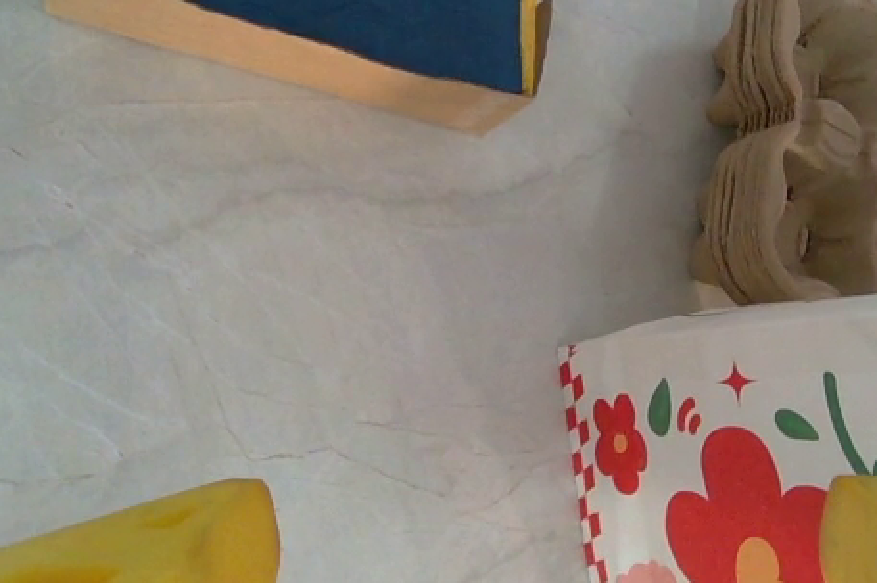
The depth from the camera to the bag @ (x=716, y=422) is 297 mm.
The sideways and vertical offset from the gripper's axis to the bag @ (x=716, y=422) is 69 mm to the right and 125 mm down.
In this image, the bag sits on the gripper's right.
